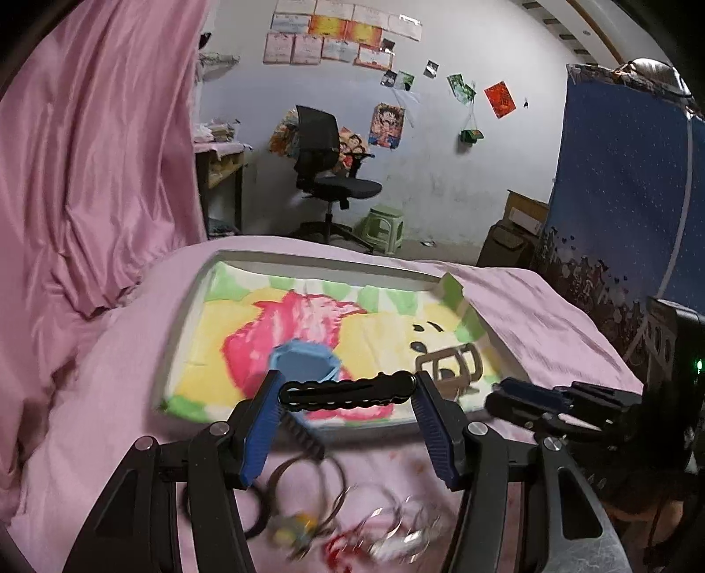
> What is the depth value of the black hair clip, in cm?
10.5 cm
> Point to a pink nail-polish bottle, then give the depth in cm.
pink nail-polish bottle not found
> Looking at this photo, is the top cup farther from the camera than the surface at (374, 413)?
top cup not found
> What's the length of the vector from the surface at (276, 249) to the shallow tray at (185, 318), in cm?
26.5 cm
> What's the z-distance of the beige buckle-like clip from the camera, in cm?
28.0 cm
